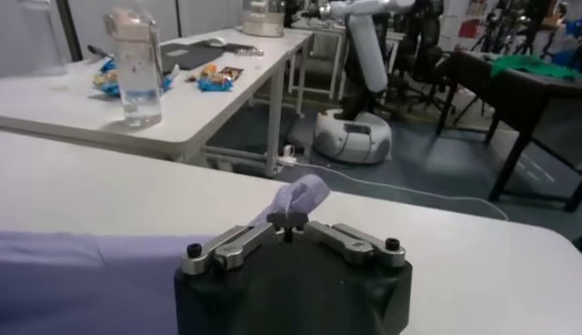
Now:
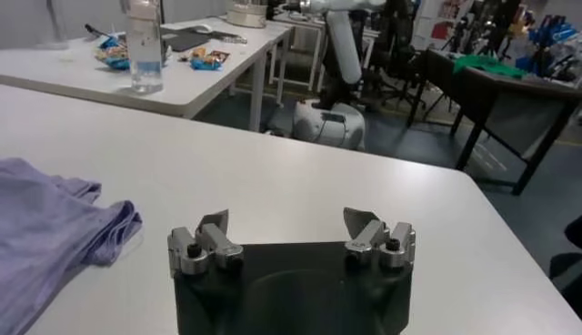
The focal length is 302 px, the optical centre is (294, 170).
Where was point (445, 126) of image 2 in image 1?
[479, 133]
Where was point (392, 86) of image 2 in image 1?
[418, 91]
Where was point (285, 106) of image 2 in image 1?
[306, 117]
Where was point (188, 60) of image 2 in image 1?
[196, 80]
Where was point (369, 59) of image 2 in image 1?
[393, 63]
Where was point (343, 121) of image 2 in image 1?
[368, 132]
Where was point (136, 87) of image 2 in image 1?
[130, 121]
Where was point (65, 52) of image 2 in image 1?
[63, 78]
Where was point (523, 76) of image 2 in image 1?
[575, 77]
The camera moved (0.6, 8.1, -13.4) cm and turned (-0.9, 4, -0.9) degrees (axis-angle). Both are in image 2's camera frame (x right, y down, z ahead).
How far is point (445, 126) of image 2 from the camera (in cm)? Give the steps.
Same point in image 1: (479, 133)
Lens distortion: small
With the camera's turn undone = (479, 133) rotated by (0.9, -4, 0.9) degrees = (452, 132)
Parallax in x = 452 - 445 = 7 px, too small to triangulate
Depth ≈ 325.6 cm
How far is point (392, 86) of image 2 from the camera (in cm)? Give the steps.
Same point in image 1: (418, 91)
Lens distortion: small
With the camera's turn undone = (418, 91) rotated by (0.9, -4, 0.9) degrees = (396, 90)
Parallax in x = 396 - 392 = 4 px, too small to triangulate
Depth ≈ 385.4 cm
